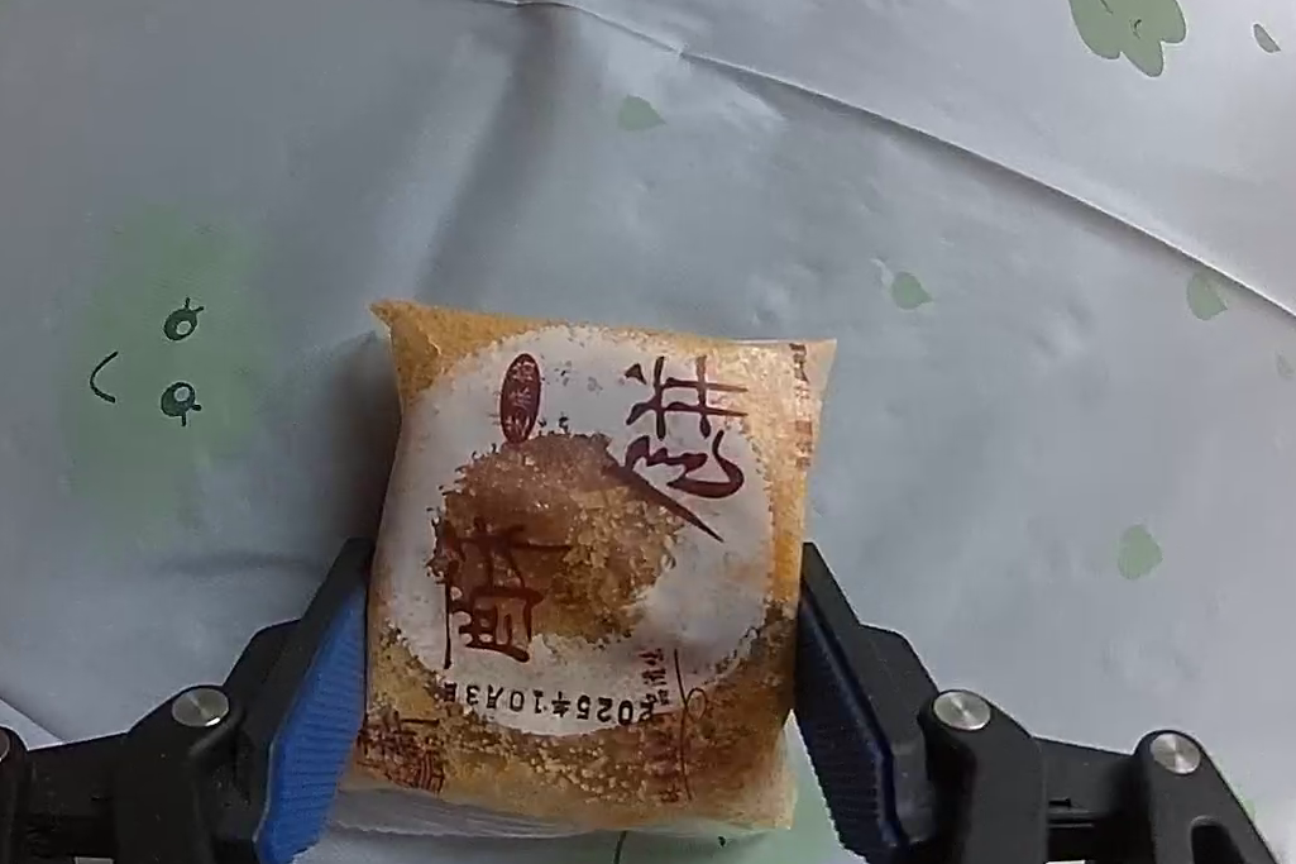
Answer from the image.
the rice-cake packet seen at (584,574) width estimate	0.058 m
